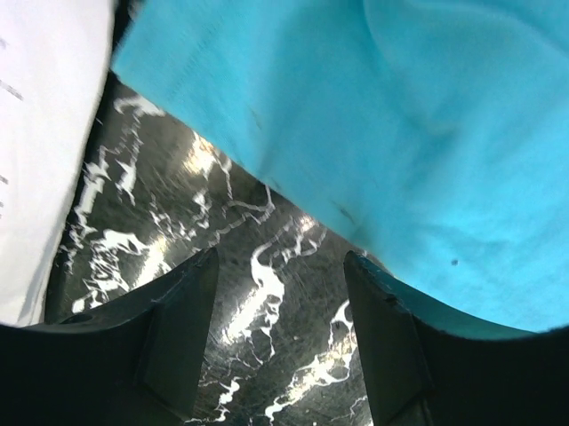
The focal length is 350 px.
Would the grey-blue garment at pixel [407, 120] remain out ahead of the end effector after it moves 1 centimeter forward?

yes

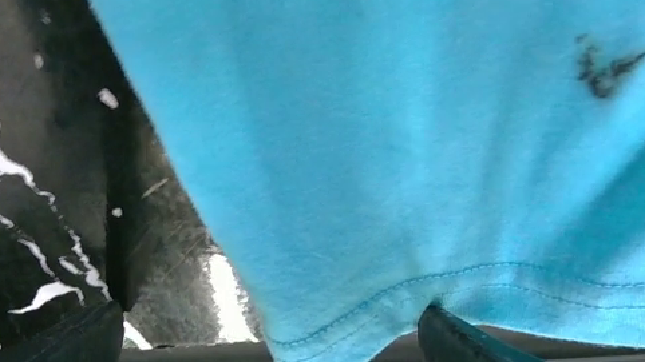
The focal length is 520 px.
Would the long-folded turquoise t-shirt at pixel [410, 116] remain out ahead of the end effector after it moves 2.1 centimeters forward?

no

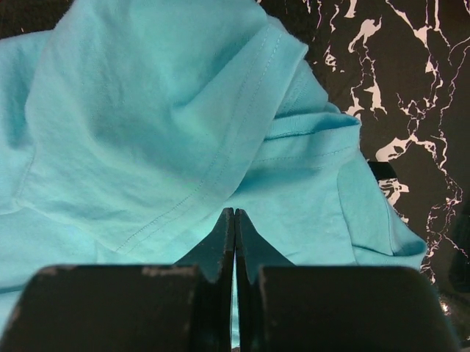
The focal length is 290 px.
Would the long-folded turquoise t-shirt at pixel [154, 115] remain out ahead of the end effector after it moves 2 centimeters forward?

yes

